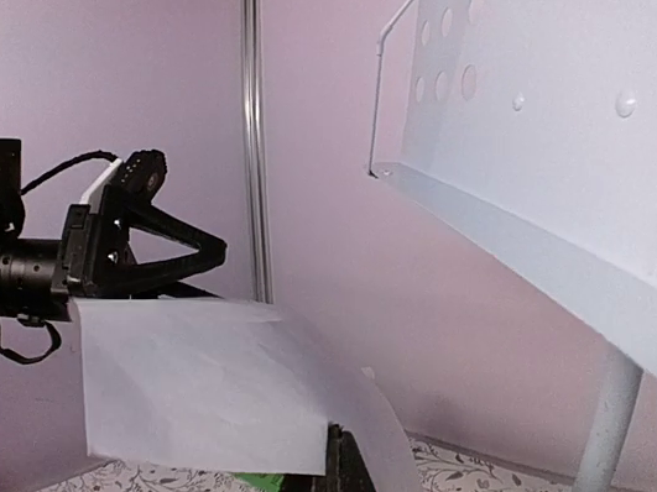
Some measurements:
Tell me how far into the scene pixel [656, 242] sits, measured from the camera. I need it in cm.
8.9 cm
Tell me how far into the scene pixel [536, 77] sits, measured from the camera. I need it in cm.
14.5 cm
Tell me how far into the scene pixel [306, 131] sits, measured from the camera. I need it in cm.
80.6 cm
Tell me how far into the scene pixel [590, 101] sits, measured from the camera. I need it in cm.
11.4 cm
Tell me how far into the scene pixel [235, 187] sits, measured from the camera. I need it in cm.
87.8 cm
